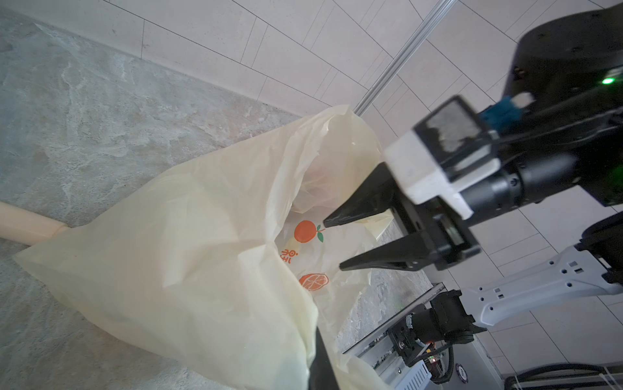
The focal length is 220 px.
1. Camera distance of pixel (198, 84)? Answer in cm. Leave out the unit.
55.4
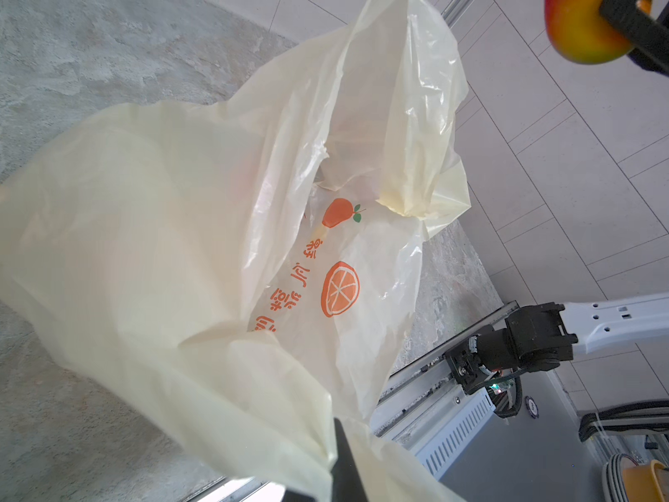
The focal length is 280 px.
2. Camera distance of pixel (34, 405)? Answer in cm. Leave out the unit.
18.4
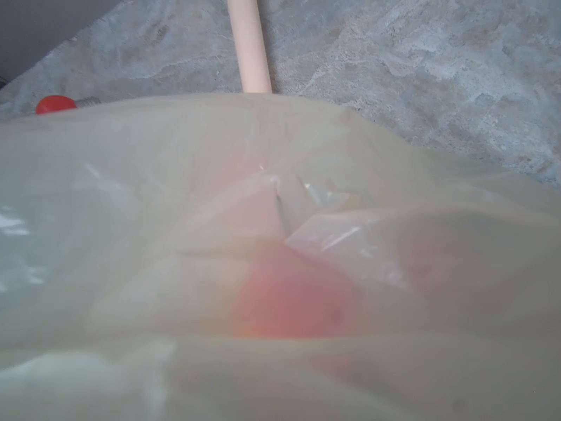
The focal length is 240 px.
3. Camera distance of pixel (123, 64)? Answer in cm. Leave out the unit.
31.4
